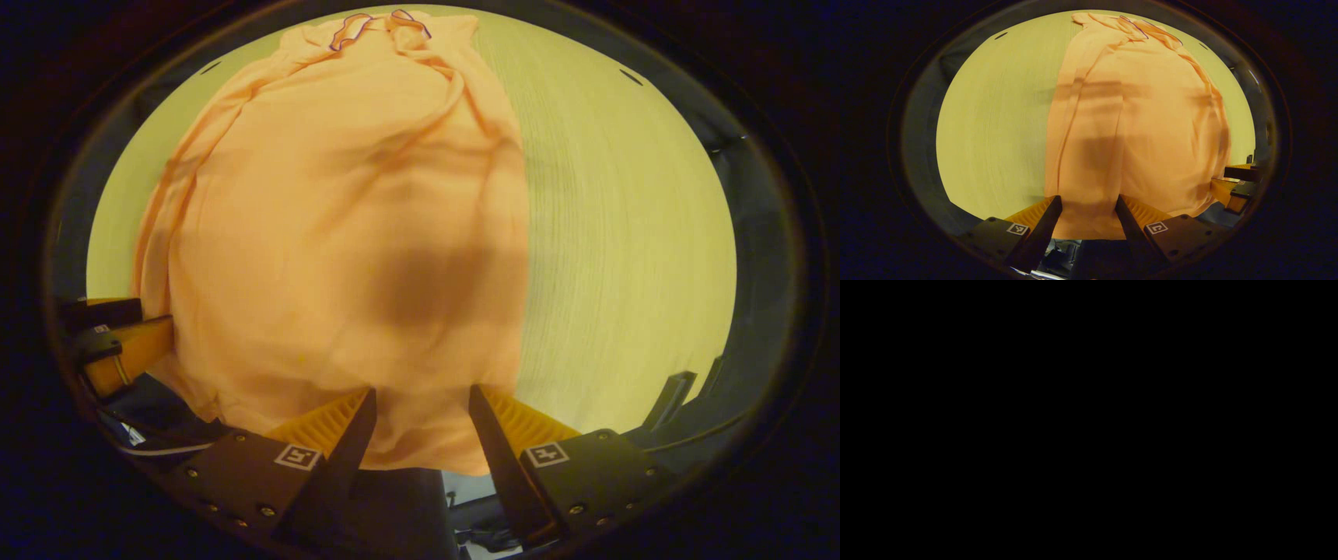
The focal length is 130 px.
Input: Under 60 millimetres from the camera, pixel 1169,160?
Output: No.
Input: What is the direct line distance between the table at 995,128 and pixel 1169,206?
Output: 281 millimetres.
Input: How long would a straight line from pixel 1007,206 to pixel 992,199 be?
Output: 33 millimetres.
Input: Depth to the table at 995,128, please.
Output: 141 millimetres.
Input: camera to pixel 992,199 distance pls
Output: 133 millimetres.
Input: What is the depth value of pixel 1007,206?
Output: 133 millimetres.
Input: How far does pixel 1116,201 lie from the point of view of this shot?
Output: 130 millimetres.
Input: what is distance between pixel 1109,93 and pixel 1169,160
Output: 123 millimetres.
